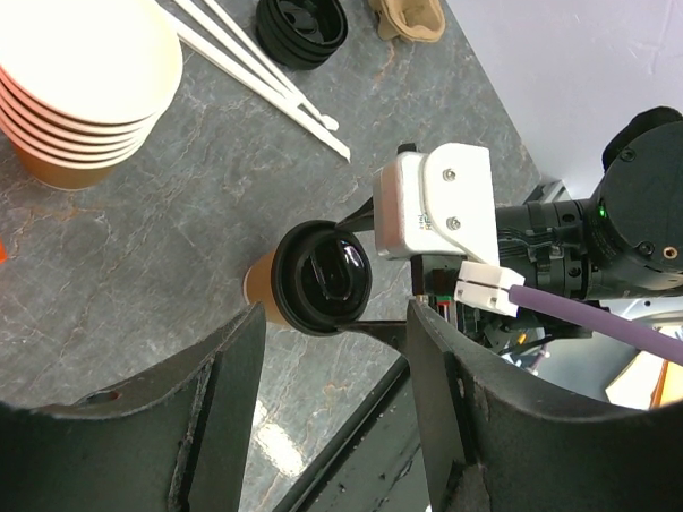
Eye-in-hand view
<question>which one is more distant the spot at column 240, row 432 or the spot at column 78, row 249
a. the spot at column 240, row 432
b. the spot at column 78, row 249</question>
<answer>b</answer>
<question>Distance from camera: which is greater, the spot at column 279, row 458 or the spot at column 94, row 290?
a. the spot at column 94, row 290
b. the spot at column 279, row 458</question>
<answer>b</answer>
<question>So how far is the spot at column 240, row 432 from the spot at column 78, row 249?
a. 591 mm
b. 138 mm
c. 67 mm
d. 286 mm</question>
<answer>d</answer>
<question>Which one is less deep in the scene, the spot at column 196, row 90 or the spot at column 662, row 7?
a. the spot at column 196, row 90
b. the spot at column 662, row 7</question>
<answer>a</answer>
<question>I want to know how far the spot at column 163, row 213 is from the camera.
a. 84 mm
b. 40 mm
c. 178 mm
d. 377 mm</question>
<answer>d</answer>
